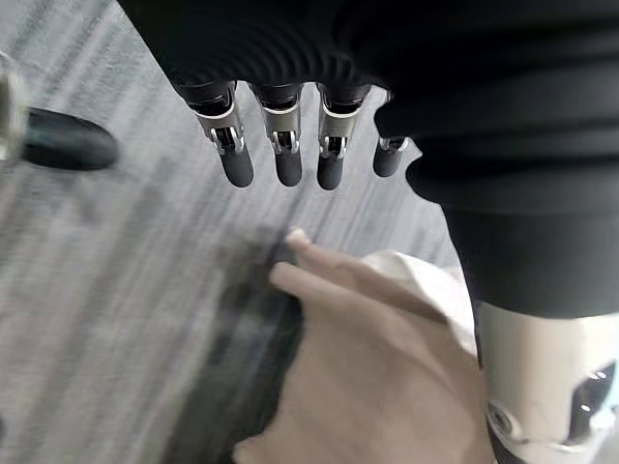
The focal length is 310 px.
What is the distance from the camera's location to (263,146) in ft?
1.986

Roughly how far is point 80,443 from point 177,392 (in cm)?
14.1

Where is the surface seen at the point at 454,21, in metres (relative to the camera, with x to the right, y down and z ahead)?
(0.023, -0.034, 0.051)

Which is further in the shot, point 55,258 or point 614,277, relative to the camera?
point 55,258

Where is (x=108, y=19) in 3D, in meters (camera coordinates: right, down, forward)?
(-0.307, -0.325, 0.503)

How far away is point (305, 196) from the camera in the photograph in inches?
25.55

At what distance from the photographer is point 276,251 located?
0.620 meters

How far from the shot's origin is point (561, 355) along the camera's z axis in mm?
69

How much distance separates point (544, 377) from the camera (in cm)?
7.2

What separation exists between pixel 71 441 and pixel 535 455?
0.611 m

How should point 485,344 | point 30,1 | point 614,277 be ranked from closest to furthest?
point 614,277, point 485,344, point 30,1

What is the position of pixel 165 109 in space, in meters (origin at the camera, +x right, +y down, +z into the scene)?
(-0.235, -0.200, 0.531)

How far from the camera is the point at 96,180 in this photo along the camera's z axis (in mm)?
482

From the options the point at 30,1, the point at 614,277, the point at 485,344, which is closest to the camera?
the point at 614,277

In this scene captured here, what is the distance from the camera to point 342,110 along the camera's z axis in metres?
0.142

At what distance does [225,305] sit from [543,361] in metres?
0.547

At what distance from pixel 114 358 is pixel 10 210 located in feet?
0.818

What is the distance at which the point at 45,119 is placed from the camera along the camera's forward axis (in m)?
0.424

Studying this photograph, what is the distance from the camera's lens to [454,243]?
7.9cm

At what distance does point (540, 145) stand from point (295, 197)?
0.593 meters

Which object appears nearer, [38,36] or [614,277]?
[614,277]

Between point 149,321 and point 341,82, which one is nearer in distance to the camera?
point 341,82

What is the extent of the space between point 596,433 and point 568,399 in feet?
0.043
